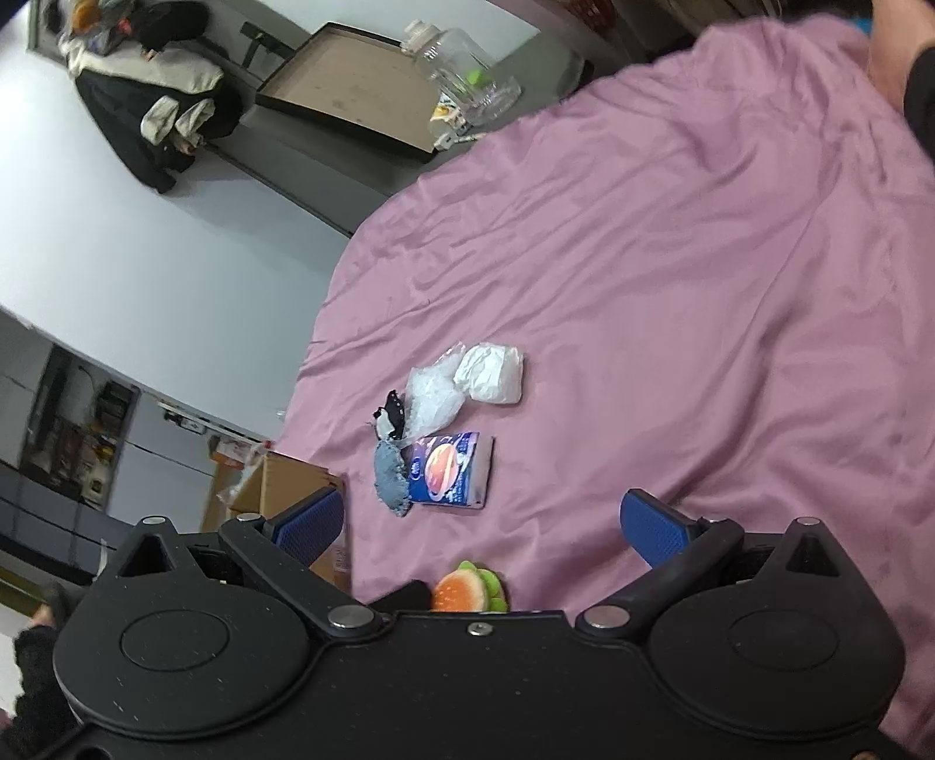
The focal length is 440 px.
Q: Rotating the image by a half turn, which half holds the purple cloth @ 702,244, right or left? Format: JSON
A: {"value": "left"}
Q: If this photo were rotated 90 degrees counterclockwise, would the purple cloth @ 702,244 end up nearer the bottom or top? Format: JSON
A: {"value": "top"}
